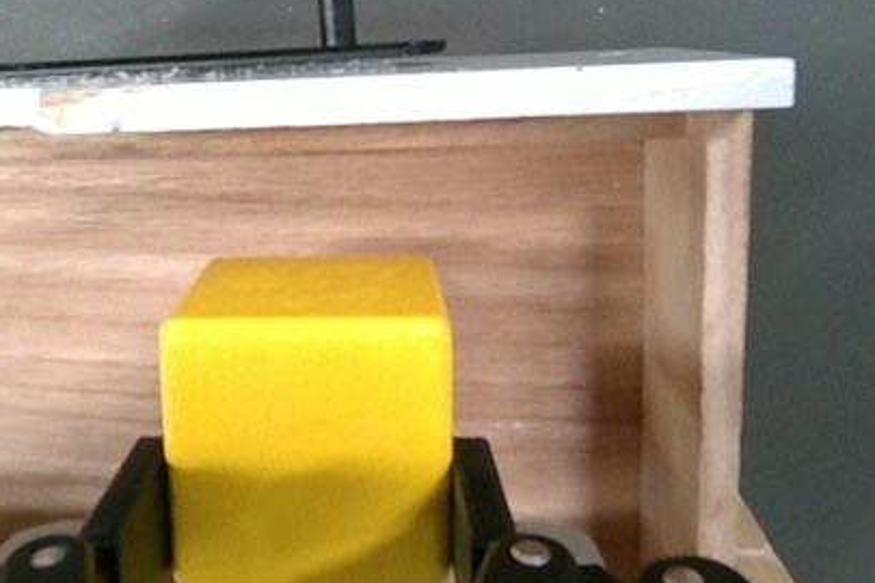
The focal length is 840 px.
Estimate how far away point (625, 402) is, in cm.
23.4
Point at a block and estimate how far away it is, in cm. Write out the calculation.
Location: (307, 368)
Edge pixels: (165, 425), (451, 421)
Size in pixels = √((451 - 165)² + (425 - 421)²) = 286 px
Actual size ≈ 4.7 cm
Depth = focal length × actual size / size in pixels = 840 × 4.7 / 286 = 13.8 cm
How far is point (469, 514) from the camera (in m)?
0.130
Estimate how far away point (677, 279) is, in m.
0.198
